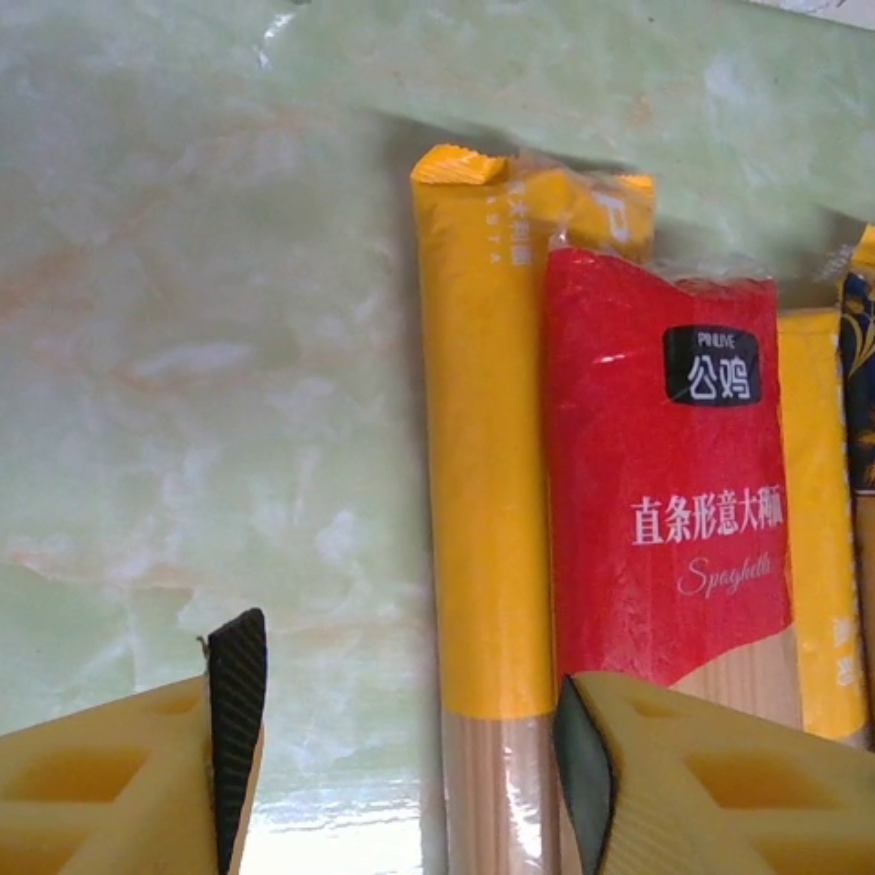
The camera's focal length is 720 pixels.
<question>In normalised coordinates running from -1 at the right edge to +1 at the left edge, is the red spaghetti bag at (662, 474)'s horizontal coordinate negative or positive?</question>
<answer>negative</answer>
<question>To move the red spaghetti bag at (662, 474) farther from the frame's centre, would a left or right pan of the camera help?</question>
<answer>left</answer>
